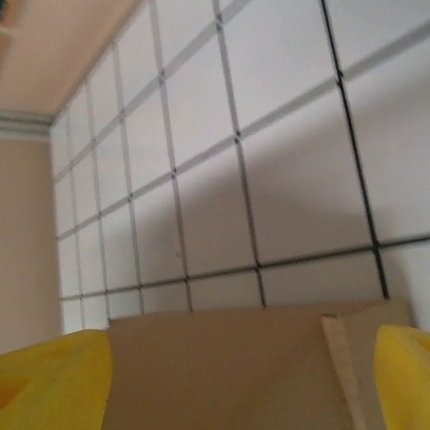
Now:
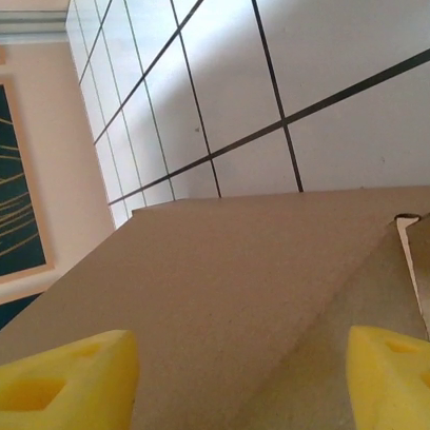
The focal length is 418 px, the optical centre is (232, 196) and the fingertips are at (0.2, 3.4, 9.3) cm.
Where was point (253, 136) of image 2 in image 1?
[229, 271]
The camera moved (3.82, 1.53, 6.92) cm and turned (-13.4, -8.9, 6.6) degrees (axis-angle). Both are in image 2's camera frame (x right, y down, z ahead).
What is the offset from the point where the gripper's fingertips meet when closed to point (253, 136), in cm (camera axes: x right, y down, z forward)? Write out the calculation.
Same point in image 1: (229, 271)
Lens distortion: small
With the camera's turn undone = (229, 271) rotated by (13.4, 8.9, -6.6) degrees = (297, 169)
Parallax in x = 297 - 253 = 44 px
Pixels from centre = 297 - 232 = 65 px
Depth = (focal length * move right - pixels from centre * move ahead) / parallax = (418 * 3.82 - 65 * 6.92) / 44 = (1596.76 - 449.8) / 44 = 1146.96 / 44 = 26.1 cm
Right of the camera = (x - centre x) * depth / focal length = (253 - 232) * 26.1 / 418 = 1.3 cm
Down from the camera = (y - centre y) * depth / focal length = (136 - 196) * 26.1 / 418 = -3.7 cm
Offset = (right, down, depth) - fingertips = (1.3, -3.7, 26.1) - (0.2, 3.4, 9.3) = (1.1, -7.1, 16.8) cm
Would closing now pinch that exact spot? no
